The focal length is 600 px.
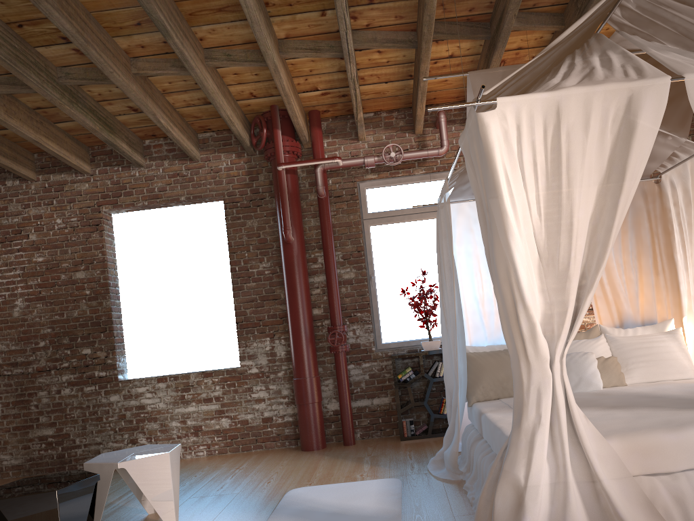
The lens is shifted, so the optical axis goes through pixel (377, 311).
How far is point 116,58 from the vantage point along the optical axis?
444 cm

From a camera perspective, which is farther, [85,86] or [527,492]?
[85,86]

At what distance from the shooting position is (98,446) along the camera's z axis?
625 cm

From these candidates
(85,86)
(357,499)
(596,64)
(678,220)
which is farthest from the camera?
(85,86)

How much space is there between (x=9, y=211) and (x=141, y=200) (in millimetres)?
1429

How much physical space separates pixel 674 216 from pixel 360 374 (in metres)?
3.22

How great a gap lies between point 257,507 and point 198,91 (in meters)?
3.64

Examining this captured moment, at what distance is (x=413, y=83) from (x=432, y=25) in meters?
1.42

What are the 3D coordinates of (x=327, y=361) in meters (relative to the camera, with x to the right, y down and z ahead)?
(-0.51, 0.51, 6.20)

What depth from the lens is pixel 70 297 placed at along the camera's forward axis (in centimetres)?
630

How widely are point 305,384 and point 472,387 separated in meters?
1.95

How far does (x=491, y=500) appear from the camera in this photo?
2.87 meters

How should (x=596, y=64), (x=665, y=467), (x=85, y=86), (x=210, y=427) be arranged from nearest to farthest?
(x=665, y=467)
(x=596, y=64)
(x=85, y=86)
(x=210, y=427)

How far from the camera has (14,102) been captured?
509 cm

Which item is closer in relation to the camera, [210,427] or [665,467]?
[665,467]

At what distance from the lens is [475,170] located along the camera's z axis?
116 inches

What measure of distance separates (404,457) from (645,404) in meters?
2.21

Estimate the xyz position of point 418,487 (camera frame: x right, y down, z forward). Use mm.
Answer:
(294, 1212, 4140)

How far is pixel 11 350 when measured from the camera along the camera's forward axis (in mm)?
6297

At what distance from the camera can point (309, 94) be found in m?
5.68

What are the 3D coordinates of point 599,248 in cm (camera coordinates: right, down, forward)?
(100, -29, 269)

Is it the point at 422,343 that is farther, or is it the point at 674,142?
the point at 422,343

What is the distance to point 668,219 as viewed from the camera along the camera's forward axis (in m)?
4.85
